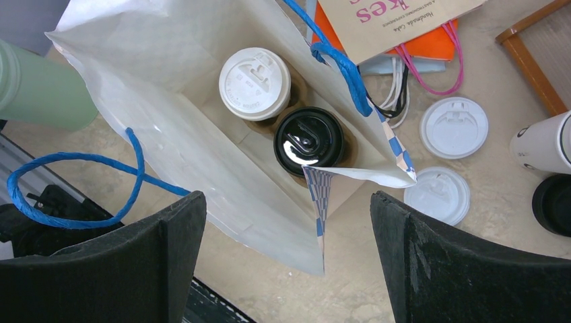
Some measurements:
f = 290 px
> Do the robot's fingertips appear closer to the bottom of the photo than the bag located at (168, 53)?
Yes.
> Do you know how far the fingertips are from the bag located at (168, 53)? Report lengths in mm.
253 millimeters.
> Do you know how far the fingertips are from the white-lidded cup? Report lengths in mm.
237 millimeters.
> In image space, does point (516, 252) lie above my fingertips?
No.
